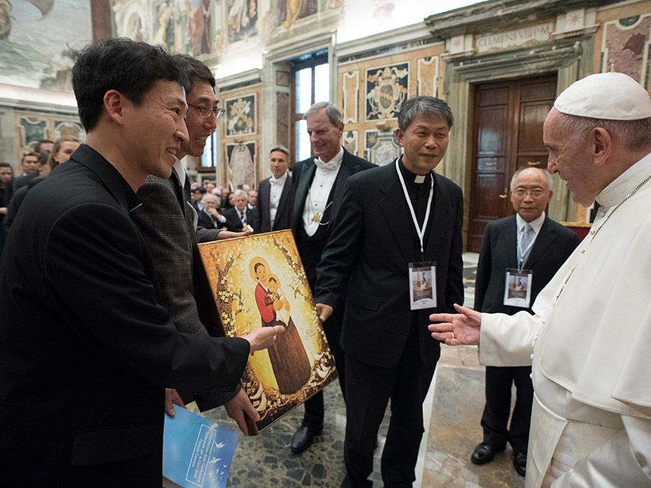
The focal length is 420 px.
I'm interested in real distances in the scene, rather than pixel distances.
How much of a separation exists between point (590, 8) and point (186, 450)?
8737mm

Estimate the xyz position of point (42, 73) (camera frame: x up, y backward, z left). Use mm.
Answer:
(6959, -17326, 11548)

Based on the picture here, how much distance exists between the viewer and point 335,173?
10.3 ft

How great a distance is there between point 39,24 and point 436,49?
1754cm

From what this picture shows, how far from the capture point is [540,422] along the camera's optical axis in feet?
4.17

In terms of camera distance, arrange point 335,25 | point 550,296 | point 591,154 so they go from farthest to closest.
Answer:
point 335,25, point 550,296, point 591,154

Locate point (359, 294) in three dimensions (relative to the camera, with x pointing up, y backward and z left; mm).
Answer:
(-254, -2080, -170)

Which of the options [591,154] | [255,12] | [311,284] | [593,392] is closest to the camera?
[593,392]

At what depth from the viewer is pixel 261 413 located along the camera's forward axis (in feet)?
5.02

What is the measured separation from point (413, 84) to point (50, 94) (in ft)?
51.4

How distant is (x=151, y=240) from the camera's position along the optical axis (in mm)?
1290

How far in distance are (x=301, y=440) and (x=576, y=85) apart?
2414mm

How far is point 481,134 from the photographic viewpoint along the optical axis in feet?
29.2

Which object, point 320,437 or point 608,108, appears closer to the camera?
point 608,108

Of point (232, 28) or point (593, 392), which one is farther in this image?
point (232, 28)

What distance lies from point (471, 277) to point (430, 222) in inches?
215

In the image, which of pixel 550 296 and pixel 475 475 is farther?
pixel 475 475

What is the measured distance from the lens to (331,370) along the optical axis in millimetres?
1841

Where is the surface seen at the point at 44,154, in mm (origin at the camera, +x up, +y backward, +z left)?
(984, -4682, 3097)

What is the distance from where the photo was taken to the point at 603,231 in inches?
48.7

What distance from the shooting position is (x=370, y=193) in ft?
6.82

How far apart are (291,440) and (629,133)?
8.24 ft

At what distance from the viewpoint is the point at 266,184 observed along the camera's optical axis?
454 centimetres
